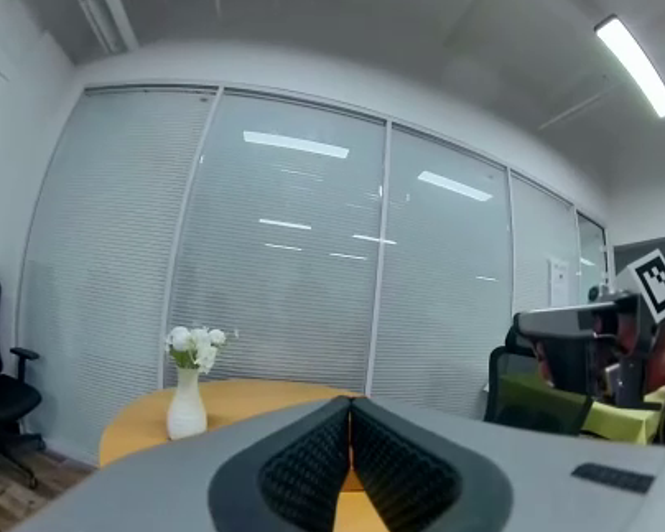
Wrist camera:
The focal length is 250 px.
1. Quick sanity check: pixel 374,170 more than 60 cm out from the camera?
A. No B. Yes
B
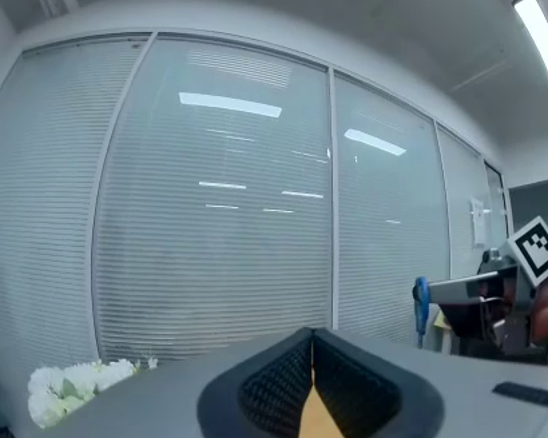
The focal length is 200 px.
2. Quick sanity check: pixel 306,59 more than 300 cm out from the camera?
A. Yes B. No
B
